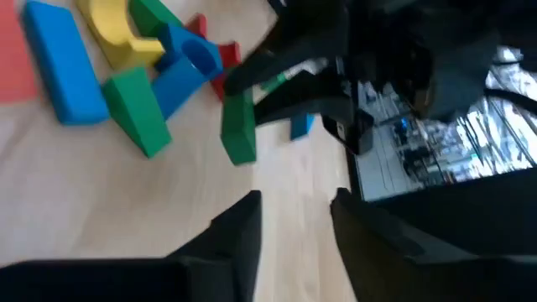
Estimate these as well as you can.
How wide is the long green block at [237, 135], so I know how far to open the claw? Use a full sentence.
The width across the long green block at [237, 135] works out to 0.8 inches.
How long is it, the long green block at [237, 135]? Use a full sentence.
The object referred to as the long green block at [237, 135] is roughly 1.7 inches long.
